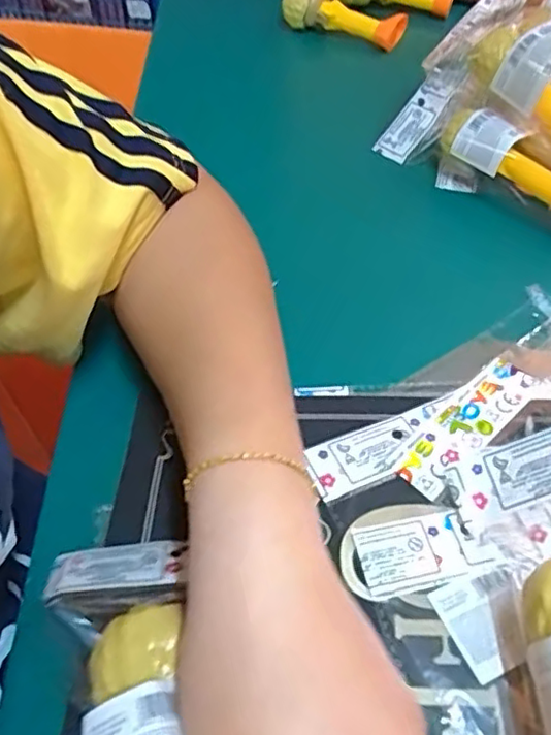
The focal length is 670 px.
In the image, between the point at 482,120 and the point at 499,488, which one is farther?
the point at 482,120

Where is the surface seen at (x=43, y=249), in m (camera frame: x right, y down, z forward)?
(-0.099, -0.051, 0.285)

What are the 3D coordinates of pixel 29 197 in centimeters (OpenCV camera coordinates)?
(-9.9, -6.8, 26.8)

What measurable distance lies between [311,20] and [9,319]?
507mm

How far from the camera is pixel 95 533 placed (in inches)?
12.08

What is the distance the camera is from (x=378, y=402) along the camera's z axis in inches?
14.02

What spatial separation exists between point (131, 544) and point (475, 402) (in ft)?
0.613

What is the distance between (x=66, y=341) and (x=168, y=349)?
0.054m

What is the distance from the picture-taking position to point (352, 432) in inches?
13.25

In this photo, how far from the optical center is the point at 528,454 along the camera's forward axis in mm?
299

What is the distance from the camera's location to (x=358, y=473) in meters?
0.323

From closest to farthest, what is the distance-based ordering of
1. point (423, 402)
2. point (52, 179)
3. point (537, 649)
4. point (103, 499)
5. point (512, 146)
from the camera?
point (537, 649)
point (52, 179)
point (103, 499)
point (423, 402)
point (512, 146)

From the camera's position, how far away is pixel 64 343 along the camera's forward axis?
0.328 metres

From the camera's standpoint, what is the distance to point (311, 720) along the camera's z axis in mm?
187

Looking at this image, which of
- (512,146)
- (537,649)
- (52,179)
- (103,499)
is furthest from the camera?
(512,146)

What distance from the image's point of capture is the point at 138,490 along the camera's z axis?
1.059 feet

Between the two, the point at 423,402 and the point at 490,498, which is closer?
the point at 490,498

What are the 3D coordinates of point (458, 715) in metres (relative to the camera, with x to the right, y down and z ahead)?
(0.069, 0.131, 0.255)

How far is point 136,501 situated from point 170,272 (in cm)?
11.2

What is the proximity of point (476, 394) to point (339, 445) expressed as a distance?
0.082 metres

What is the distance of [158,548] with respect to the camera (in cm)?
29.4

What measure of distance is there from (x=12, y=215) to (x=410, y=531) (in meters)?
0.218
